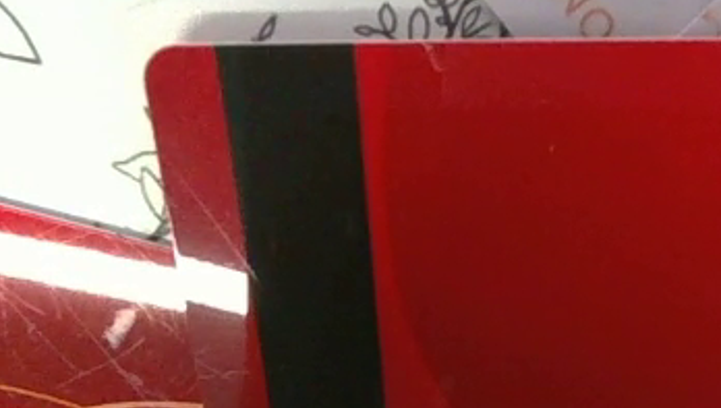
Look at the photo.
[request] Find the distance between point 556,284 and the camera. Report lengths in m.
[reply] Somewhere near 0.074 m.
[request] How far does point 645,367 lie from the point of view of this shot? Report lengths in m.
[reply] Looks like 0.075 m.
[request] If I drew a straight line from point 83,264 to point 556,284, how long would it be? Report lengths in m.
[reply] Roughly 0.043 m in a straight line.
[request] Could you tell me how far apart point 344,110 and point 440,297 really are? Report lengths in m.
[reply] 0.018 m or so.
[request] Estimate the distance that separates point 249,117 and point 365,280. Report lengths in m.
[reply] That's roughly 0.017 m.
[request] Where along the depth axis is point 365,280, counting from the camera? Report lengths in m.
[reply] Estimated at 0.078 m.
